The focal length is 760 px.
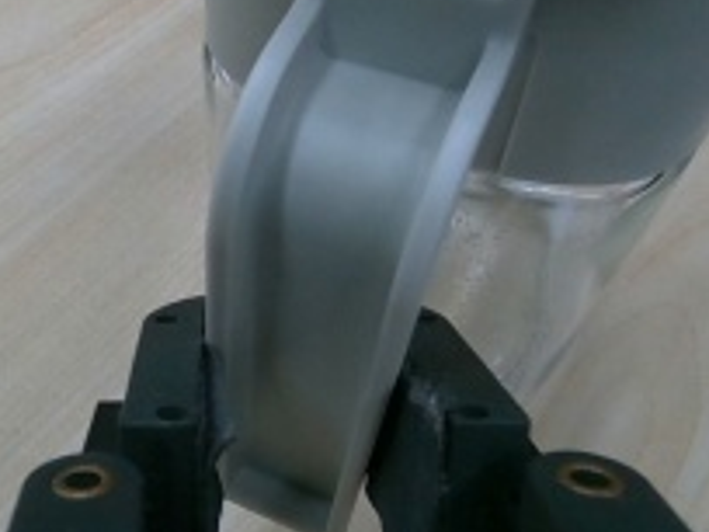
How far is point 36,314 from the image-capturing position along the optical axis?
157mm

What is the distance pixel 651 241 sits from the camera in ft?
0.619

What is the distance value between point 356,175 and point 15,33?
19.5 cm

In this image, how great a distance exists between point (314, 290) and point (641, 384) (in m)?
0.115

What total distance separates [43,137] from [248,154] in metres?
0.150

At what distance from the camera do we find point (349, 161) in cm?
6.3

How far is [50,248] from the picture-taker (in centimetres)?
16.8

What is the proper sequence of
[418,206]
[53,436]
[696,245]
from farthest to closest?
[696,245] > [53,436] > [418,206]

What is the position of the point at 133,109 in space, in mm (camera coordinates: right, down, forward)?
(-60, -43, 201)

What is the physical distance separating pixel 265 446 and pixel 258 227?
32 millimetres

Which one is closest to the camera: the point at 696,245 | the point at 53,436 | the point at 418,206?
the point at 418,206

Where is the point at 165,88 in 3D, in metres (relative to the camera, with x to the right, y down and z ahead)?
(-0.053, -0.049, 0.207)

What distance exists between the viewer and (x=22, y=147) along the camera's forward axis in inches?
7.39

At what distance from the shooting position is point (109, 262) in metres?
0.168

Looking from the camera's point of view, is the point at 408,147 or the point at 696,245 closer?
the point at 408,147

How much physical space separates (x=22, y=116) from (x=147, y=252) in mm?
61

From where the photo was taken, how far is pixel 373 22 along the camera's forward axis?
65mm

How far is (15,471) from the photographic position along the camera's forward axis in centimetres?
13.5

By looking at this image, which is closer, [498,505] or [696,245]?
[498,505]

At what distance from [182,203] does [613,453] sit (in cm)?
10.9

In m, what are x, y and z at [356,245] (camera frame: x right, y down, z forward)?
(0.000, -0.002, 0.064)

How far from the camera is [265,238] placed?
0.219 ft
